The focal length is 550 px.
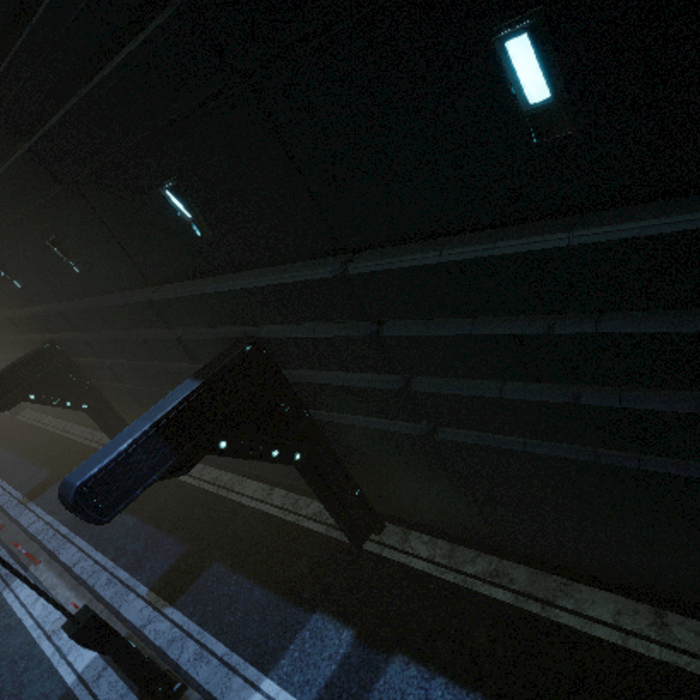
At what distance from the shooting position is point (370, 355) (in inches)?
305

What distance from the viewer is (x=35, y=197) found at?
470 inches

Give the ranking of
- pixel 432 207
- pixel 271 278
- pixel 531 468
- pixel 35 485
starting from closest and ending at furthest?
pixel 432 207, pixel 531 468, pixel 271 278, pixel 35 485

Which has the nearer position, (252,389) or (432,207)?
(432,207)

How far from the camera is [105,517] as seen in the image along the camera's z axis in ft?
26.7

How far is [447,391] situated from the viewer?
23.4 ft

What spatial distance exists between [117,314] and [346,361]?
7.38 m

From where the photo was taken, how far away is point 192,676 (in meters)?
10.8

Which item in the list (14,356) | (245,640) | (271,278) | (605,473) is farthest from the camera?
(14,356)

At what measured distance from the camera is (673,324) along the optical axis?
4424 millimetres

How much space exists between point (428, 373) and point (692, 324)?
3432 mm

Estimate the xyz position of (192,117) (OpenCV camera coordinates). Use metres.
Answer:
(-1.92, -2.92, 7.34)

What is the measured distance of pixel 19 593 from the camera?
16.9 metres

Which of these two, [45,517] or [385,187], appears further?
[45,517]

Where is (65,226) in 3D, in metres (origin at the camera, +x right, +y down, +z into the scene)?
(-5.81, -2.55, 12.54)

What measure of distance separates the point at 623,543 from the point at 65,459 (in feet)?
76.0

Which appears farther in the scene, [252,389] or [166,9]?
[252,389]

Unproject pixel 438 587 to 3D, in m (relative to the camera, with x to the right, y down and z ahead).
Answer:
(1.61, 4.23, 9.48)

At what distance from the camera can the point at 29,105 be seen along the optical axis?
950 centimetres

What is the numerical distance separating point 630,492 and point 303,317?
5027mm

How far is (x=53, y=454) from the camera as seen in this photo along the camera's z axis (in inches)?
1011

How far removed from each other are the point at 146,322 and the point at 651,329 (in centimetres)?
1066

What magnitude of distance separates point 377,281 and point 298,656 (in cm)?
718
